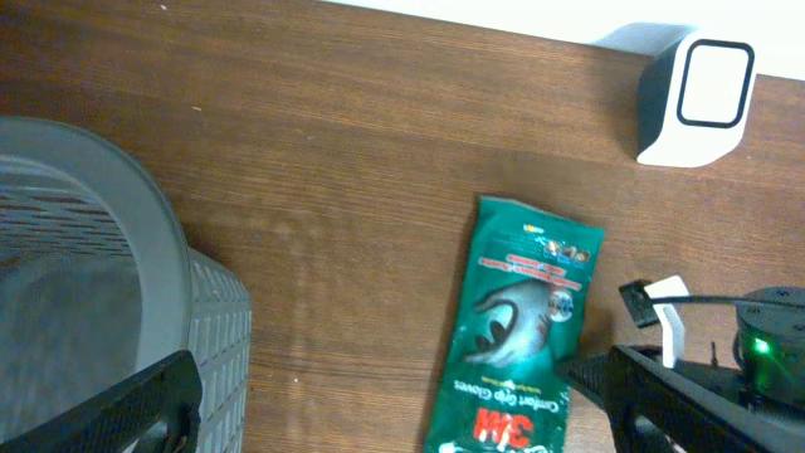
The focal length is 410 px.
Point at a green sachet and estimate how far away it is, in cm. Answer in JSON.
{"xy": [501, 409], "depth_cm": 41.6}
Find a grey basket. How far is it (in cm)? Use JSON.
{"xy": [116, 297], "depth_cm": 39.5}
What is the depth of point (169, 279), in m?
0.149
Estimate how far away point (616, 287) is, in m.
0.456
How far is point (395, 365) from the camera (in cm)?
42.5
